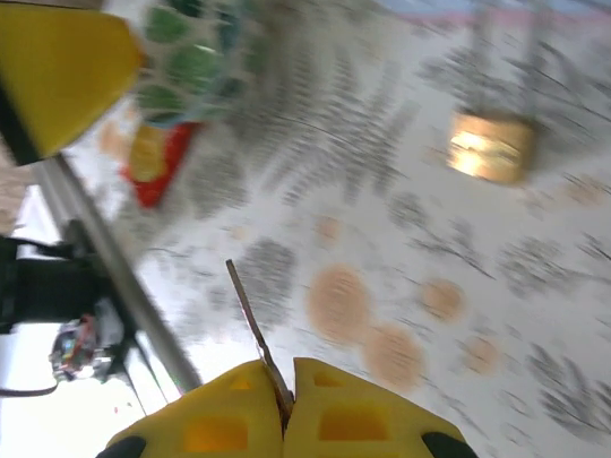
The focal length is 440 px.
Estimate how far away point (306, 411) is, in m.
0.069
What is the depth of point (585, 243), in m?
0.159
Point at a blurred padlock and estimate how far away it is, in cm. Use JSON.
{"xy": [490, 146], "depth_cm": 17.1}
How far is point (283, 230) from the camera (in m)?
0.271
